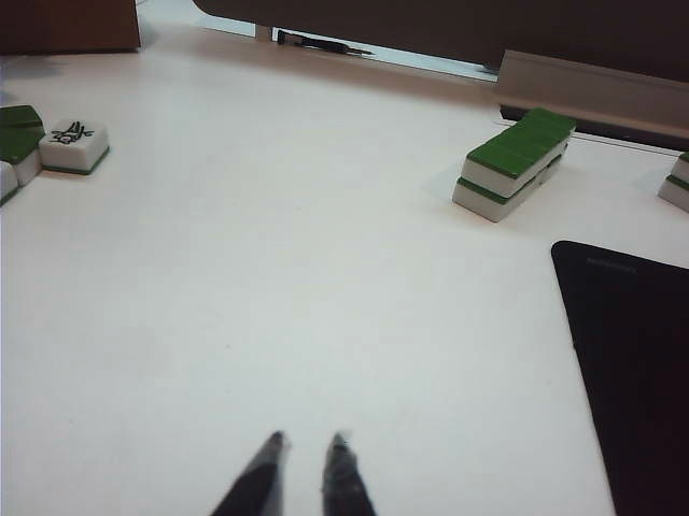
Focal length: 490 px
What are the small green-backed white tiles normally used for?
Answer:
They are normally used for playing mahjong.
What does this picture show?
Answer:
A robot gripper's dark fingertips reach over a white surface with green-and-white mahjong tiles, a flat black device and a screwdriver-like tool in the background.
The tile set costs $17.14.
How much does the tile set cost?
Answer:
The tile set costs $17.14.
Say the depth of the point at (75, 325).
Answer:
Approximately 9.9 inches.
